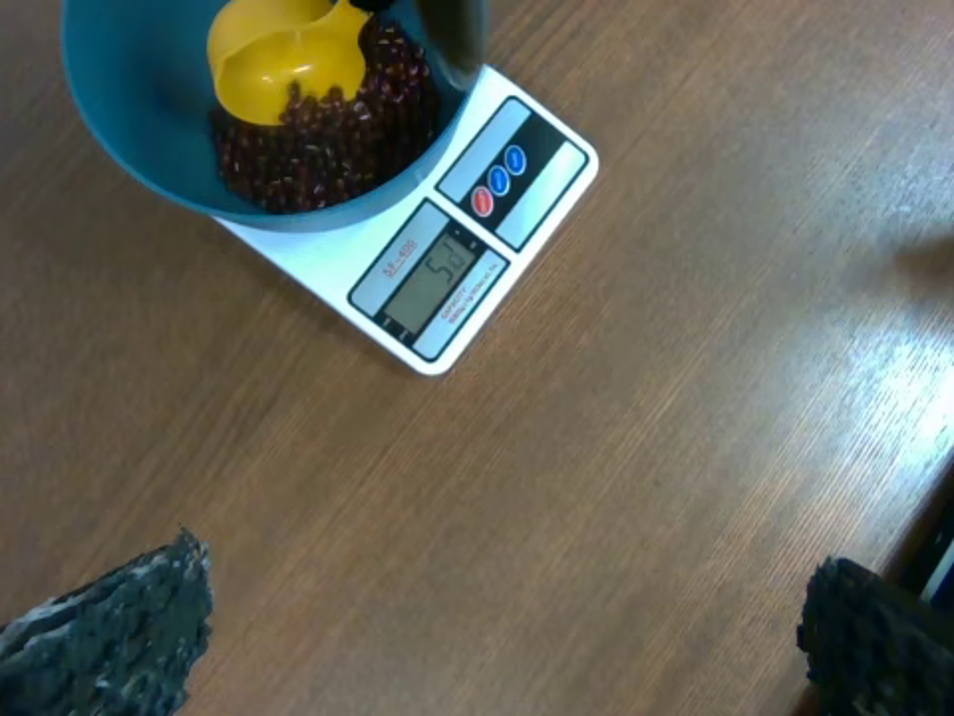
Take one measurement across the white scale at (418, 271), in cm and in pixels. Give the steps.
Physical size: about 15.2 cm
Edge pixels: (329, 305), (502, 78)
Size in pixels = sqrt((502 - 329)^2 + (305 - 78)^2) = 285 px
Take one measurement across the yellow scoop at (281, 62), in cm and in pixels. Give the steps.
Physical size: about 7.1 cm
Edge pixels: (209, 62), (364, 62)
Size in pixels = 364 - 209 = 155 px
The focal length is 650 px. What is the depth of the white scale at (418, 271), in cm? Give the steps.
Distance = focal length * physical size / size in pixels = 650 * 15.2 / 285 = 34.7 cm
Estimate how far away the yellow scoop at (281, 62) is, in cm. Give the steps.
Distance = focal length * physical size / size in pixels = 650 * 7.1 / 155 = 29.8 cm
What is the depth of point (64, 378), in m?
0.331
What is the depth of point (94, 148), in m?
0.351
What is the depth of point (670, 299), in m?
0.354
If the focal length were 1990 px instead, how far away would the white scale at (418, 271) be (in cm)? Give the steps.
Distance = focal length * physical size / size in pixels = 1990 * 15.2 / 285 = 106.1 cm
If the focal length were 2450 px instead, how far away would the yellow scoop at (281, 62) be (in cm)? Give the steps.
Distance = focal length * physical size / size in pixels = 2450 * 7.1 / 155 = 112.2 cm
